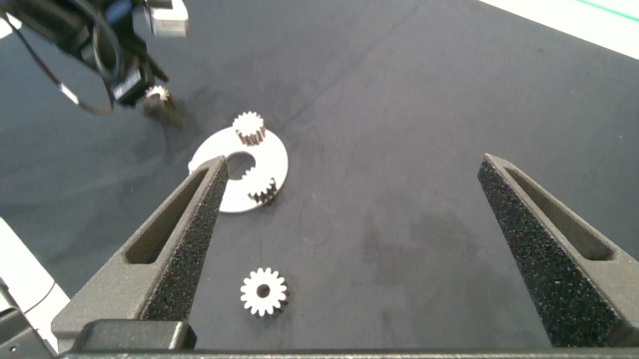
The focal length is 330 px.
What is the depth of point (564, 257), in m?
0.08
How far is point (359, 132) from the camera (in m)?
0.48
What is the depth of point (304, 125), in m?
0.49
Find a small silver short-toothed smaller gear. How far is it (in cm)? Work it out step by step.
Location: (250, 128)
Edge pixels: (242, 113), (259, 142)
Apparent span = √((259 − 242)² + (142 − 113)²) = 34 px
Actual span ≈ 4.8 cm
Depth = focal length × actual span ÷ apparent span = 330 × 4.8 ÷ 34 = 46.6 cm
